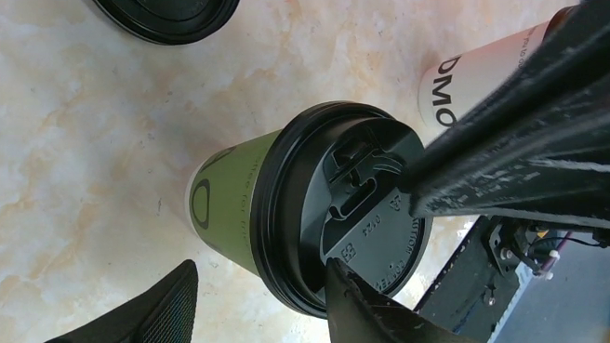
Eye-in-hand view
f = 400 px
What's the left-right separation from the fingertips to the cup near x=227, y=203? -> left 14 millimeters
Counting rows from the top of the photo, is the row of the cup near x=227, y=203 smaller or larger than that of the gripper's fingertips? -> smaller
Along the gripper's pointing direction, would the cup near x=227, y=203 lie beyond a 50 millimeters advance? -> no
